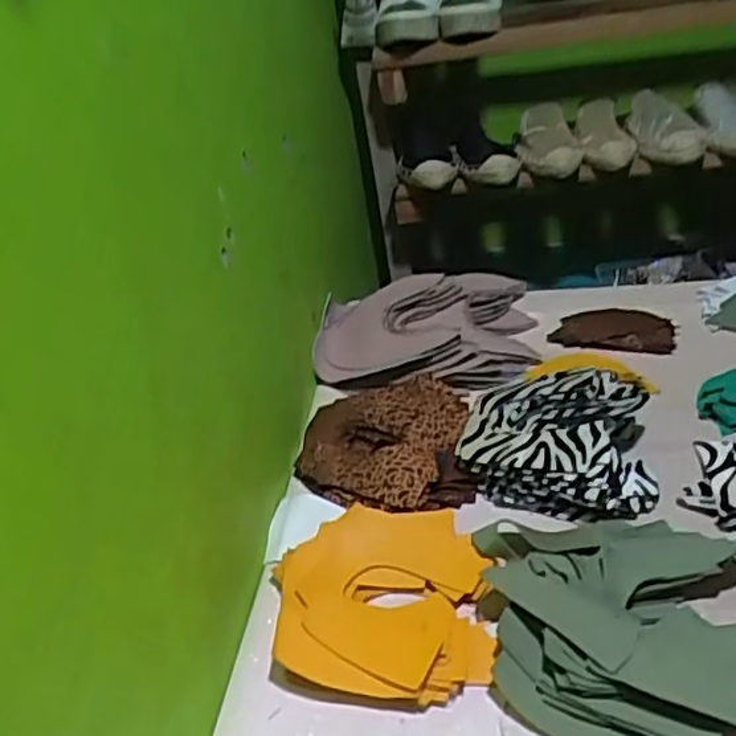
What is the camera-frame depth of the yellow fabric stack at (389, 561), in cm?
65.6
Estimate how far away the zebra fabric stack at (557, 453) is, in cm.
76.2
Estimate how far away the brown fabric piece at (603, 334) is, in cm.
96.2
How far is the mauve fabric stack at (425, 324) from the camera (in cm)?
95.6
